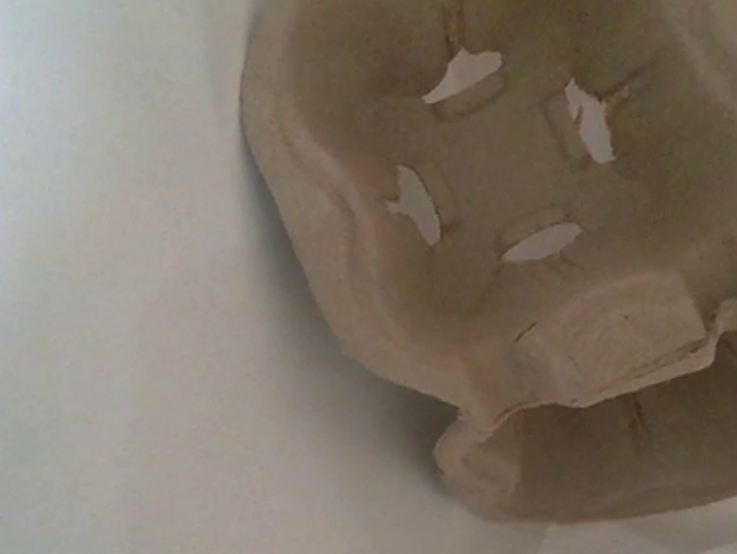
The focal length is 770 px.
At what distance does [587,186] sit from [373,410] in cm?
8.7

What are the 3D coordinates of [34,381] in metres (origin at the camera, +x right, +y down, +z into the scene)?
(-0.068, 0.021, 0.153)

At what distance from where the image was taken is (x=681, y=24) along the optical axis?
190 mm

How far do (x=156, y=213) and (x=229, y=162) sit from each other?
0.077ft

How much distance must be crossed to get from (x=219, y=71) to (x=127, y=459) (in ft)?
0.30

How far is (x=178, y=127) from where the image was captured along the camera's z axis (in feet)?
0.58

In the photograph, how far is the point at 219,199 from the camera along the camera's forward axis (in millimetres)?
184

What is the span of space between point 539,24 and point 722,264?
0.262 ft

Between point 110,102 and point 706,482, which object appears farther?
point 706,482

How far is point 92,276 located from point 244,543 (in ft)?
0.24

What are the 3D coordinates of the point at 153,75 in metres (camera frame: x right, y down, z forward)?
(-0.048, -0.045, 0.175)

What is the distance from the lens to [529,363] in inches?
8.12

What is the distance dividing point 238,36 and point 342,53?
3.1 centimetres

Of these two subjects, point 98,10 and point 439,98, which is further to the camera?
point 439,98

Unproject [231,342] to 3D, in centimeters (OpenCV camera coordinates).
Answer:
(-3.3, 1.6, 18.4)

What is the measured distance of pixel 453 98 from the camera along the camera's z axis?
0.730 feet

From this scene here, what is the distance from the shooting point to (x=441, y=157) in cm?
22.4

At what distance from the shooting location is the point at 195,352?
17.8cm

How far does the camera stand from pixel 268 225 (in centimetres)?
19.3

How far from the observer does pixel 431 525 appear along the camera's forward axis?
0.743 ft
